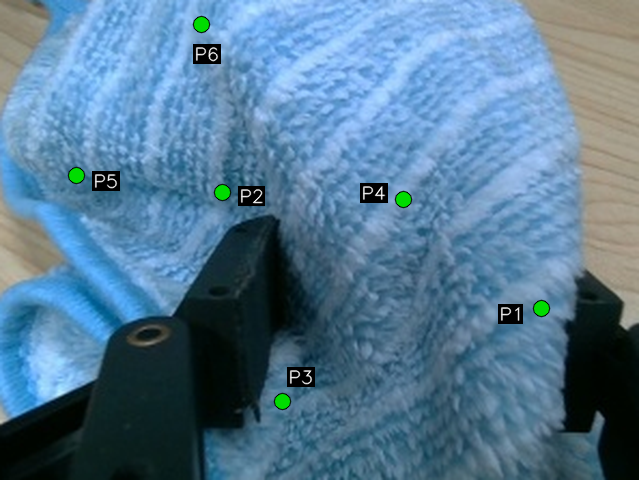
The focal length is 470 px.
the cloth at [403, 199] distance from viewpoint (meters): 0.081
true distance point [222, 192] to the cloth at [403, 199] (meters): 0.041
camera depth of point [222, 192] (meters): 0.102
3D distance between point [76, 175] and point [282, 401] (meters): 0.070
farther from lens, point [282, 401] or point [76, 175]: point [76, 175]
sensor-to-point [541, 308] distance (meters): 0.069
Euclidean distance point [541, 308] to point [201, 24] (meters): 0.088
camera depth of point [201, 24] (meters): 0.102
